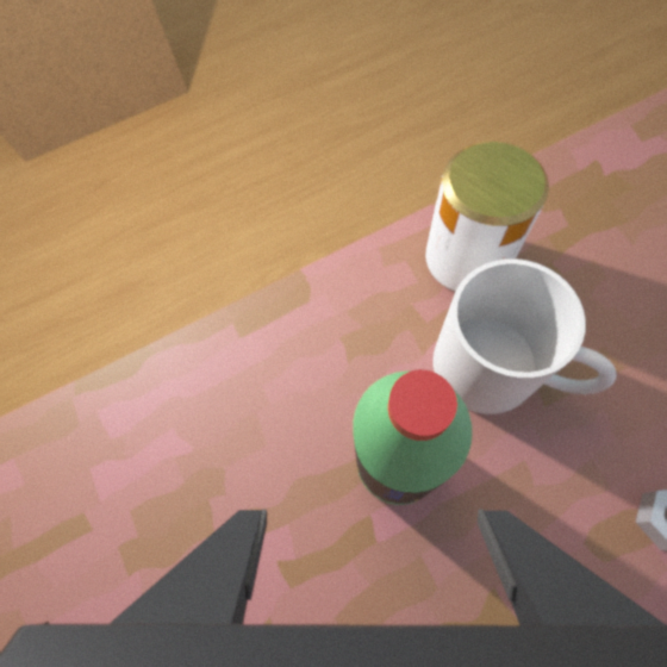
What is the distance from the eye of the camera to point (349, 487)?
0.381 metres

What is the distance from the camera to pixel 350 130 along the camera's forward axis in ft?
5.511

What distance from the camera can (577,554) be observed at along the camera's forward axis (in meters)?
0.354

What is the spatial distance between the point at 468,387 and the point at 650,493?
0.492 ft

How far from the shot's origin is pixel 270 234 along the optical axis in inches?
60.55

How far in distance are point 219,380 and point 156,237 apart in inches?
50.12

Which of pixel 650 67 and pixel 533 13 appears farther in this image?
pixel 533 13

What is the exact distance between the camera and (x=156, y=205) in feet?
5.271

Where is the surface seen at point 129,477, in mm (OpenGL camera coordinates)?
(-162, -114, -394)

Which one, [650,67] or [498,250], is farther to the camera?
[650,67]

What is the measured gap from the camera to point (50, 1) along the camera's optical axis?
4.478 ft

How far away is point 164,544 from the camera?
37.3 centimetres

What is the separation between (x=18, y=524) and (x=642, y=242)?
57.4cm

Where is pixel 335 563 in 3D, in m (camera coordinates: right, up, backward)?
(0.001, -0.168, -0.361)

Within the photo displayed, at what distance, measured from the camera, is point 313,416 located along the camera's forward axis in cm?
40.4

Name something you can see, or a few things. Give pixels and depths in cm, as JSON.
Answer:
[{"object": "bottle", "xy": [417, 419], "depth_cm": 21.7}, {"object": "mug", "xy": [515, 337], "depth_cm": 41.5}, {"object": "can", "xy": [484, 209], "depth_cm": 34.0}]

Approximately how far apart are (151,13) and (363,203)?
862mm

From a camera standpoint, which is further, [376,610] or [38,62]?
[38,62]
